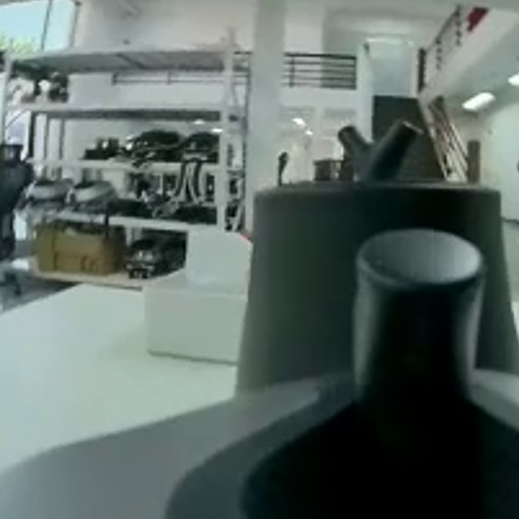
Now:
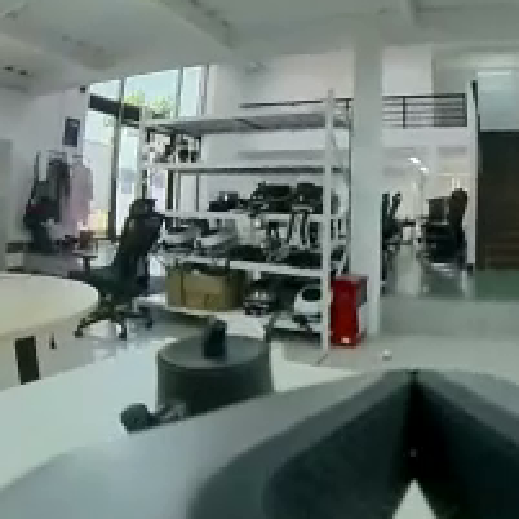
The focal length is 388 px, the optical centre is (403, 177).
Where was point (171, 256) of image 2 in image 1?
[39, 214]
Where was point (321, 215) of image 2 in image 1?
[216, 165]
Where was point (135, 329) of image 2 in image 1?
[2, 298]
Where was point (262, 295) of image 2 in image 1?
[147, 256]
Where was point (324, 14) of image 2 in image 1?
out of view
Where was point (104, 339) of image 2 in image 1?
out of view
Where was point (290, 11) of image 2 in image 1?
out of view
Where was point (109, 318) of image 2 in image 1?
out of view
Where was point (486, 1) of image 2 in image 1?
out of view
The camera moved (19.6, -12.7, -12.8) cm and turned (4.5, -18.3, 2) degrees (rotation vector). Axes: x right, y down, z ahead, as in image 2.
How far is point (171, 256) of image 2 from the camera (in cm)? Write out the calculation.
In image 1: (39, 214)
Lens distortion: too large to triangulate
Depth by eye ~ 315.0 cm
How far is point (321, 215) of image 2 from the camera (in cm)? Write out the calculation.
In image 1: (216, 165)
Lens distortion: too large to triangulate
Depth by eye ~ 291.4 cm
